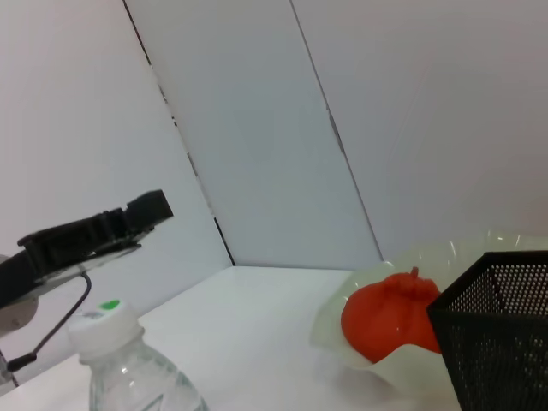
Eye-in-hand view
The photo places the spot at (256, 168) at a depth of 78.6 cm.
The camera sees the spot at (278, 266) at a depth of 86.2 cm.
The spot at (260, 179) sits 79.2 cm from the camera.
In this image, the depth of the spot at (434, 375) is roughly 35.7 cm.
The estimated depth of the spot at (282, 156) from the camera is 72.4 cm.
